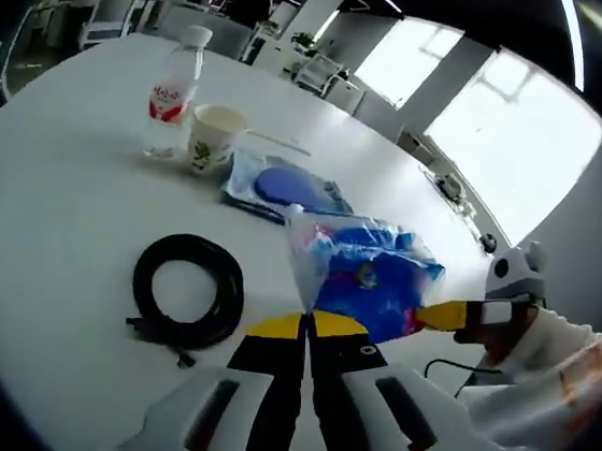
At what distance from the camera does pixel 439,184 appear? Measure in meters. Leave out the unit. 1.29
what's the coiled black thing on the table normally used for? It looks like a cable, which is used to carry power or data between devices.
Camera-to-pixel 384,261 range? Measure in meters. Leave out the unit. 0.15
Pick the nearer of pixel 306,75 and the blue plastic bag located at 370,268. blue plastic bag located at 370,268
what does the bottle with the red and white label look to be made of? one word Plastic
Which one's nearer, pixel 326,52 or pixel 307,29? pixel 307,29
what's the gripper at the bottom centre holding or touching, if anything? It seems to be gripping the clear corner of a blue plastic package.
